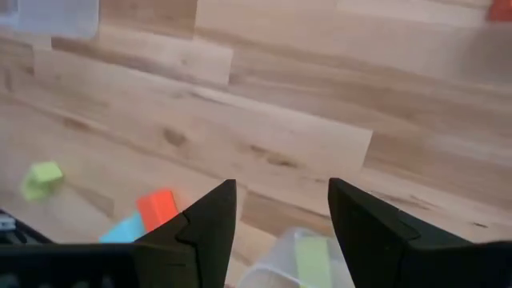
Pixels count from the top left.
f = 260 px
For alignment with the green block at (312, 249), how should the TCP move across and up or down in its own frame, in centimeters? Right 4 cm, then down 13 cm
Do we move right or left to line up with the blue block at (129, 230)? Left
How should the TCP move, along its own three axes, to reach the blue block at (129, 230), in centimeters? Left 17 cm, then down 16 cm, then forward 17 cm
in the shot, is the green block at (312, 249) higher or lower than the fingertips Lower
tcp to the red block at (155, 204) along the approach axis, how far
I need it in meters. 0.16 m
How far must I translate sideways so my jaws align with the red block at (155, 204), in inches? Left 5 in
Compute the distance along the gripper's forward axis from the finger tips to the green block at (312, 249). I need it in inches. 4 in
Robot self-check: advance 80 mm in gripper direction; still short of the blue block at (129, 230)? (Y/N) Y
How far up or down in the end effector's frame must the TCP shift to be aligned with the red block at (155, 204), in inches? Down 4 in
